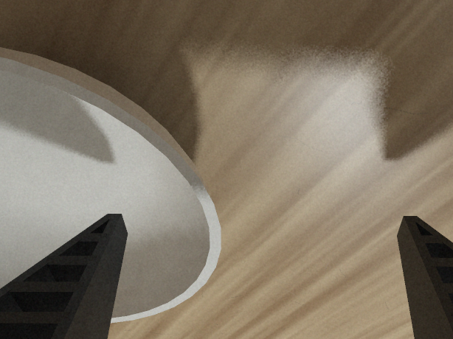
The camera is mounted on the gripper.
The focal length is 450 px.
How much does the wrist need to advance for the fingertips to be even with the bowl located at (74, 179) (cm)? 1.8 centimetres
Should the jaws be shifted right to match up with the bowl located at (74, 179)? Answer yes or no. No
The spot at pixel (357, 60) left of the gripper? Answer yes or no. No
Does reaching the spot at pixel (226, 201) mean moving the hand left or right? Left
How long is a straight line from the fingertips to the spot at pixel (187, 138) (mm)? 34 millimetres
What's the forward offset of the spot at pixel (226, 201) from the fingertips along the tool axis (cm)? 2.0 centimetres
